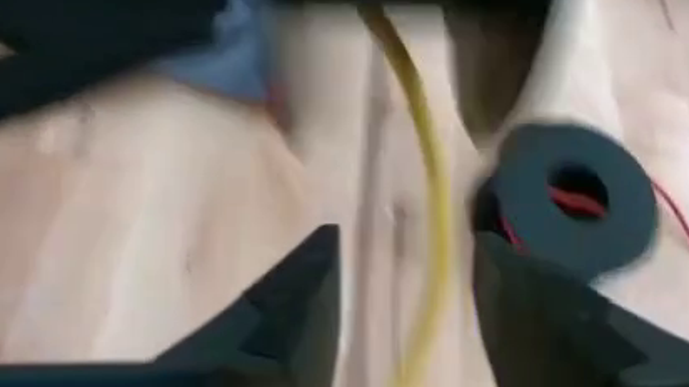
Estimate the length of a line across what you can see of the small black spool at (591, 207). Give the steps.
Actual size ≈ 6.4 cm
Endpoints: (499, 161), (651, 237)
Size in pixels = sqrt((651 - 499)^2 + (237 - 161)^2) = 170 px
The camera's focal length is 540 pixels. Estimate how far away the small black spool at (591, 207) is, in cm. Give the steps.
Depth = focal length * actual size / size in pixels = 540 * 6.4 / 170 = 20.3 cm
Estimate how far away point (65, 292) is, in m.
0.194
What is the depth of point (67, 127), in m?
0.225
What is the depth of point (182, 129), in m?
0.233
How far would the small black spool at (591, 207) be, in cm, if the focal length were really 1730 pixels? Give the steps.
Depth = focal length * actual size / size in pixels = 1730 * 6.4 / 170 = 65.1 cm
